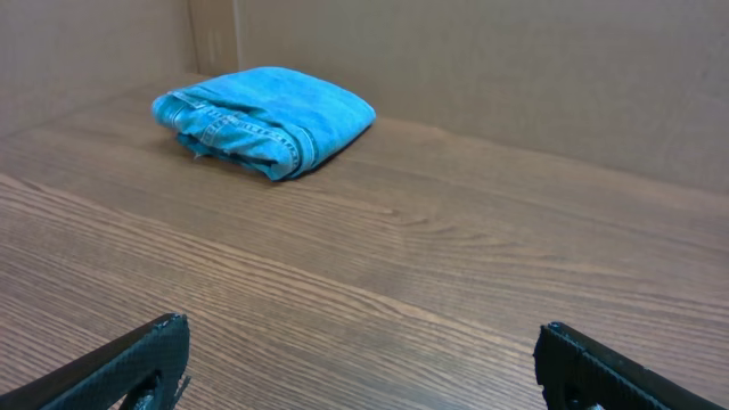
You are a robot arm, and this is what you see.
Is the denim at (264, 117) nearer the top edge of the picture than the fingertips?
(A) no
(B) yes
B
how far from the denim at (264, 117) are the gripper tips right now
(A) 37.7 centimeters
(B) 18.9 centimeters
A
